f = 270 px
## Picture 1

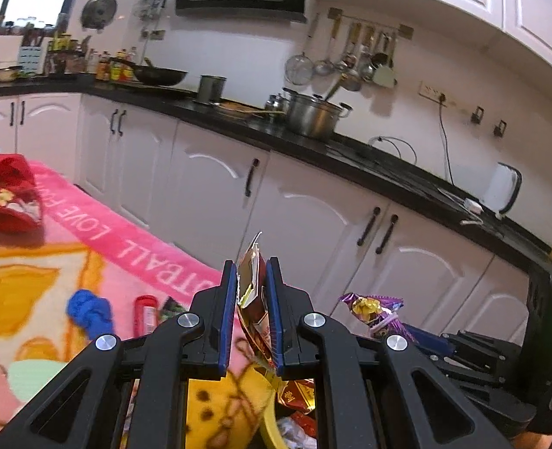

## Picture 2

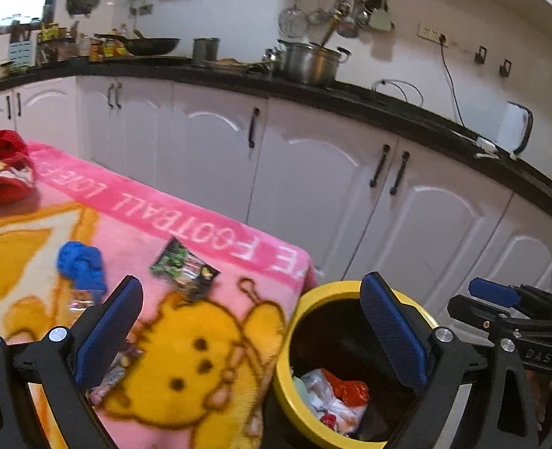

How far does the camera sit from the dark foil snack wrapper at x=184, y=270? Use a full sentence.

The dark foil snack wrapper at x=184, y=270 lies at roughly 274 millimeters from the camera.

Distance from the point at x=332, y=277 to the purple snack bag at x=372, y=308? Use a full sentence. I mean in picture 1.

A straight line from the purple snack bag at x=372, y=308 to the point at x=332, y=277 would be 656 millimeters long.

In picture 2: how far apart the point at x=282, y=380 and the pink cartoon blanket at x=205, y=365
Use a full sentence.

A straight line from the point at x=282, y=380 to the pink cartoon blanket at x=205, y=365 would be 94 millimeters long.

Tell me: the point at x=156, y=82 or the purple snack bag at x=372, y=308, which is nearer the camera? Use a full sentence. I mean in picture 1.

Checking the point at x=156, y=82 against the purple snack bag at x=372, y=308, the one with less depth is the purple snack bag at x=372, y=308.

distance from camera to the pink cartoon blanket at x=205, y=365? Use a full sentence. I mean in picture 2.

The pink cartoon blanket at x=205, y=365 sits 202 millimeters from the camera.

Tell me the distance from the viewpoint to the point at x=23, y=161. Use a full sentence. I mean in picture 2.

From the lens, the point at x=23, y=161 is about 278 millimeters away.

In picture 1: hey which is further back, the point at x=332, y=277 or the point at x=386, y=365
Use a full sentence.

Between the point at x=332, y=277 and the point at x=386, y=365, the more distant from the lens is the point at x=332, y=277.

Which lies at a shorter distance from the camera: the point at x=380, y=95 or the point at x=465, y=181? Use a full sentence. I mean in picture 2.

Between the point at x=380, y=95 and the point at x=465, y=181, the one that comes first in depth is the point at x=465, y=181.

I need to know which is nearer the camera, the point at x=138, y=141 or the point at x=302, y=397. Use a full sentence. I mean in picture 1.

Weighing the point at x=138, y=141 against the point at x=302, y=397 for camera distance, the nearer is the point at x=302, y=397.

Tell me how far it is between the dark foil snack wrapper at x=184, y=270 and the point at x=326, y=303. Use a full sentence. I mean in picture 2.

The dark foil snack wrapper at x=184, y=270 and the point at x=326, y=303 sit about 216 millimeters from each other.

